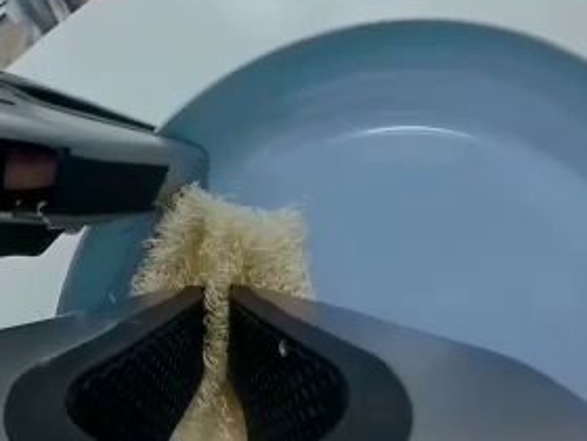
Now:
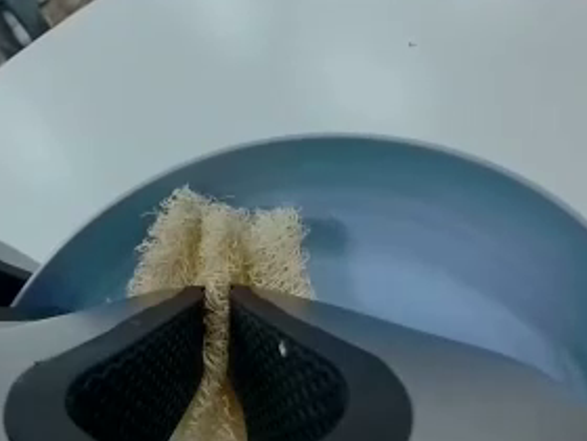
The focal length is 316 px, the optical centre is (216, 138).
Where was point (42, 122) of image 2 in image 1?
[121, 50]
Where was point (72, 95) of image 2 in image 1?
[148, 27]
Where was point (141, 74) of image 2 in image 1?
[214, 3]
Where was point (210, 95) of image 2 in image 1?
[284, 10]
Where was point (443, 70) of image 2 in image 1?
out of view
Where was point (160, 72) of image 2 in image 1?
out of view
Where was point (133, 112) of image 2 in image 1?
[213, 29]
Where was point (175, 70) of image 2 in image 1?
out of view
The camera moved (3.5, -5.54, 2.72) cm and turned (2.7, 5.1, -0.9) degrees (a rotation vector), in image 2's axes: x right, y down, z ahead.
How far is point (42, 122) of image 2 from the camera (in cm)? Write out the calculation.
Match in image 1: (121, 50)
Lens distortion: too large to triangulate
Estimated depth ≈ 24.5 cm
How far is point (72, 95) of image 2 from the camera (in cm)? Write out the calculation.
Match in image 1: (148, 27)
Lens distortion: too large to triangulate
Estimated depth ≈ 25.4 cm
